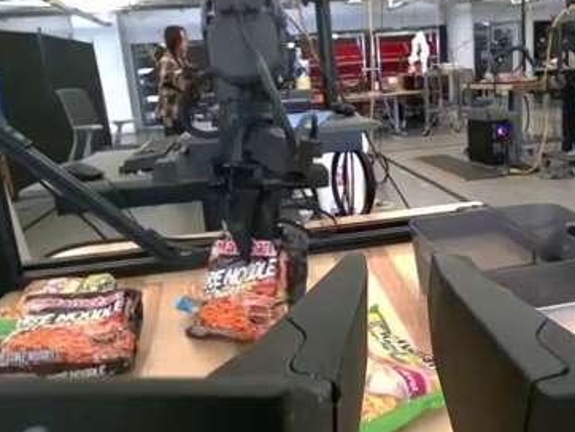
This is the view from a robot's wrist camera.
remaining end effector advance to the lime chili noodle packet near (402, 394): 0.226 m
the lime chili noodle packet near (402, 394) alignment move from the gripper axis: 0.028 m right, 0.238 m down
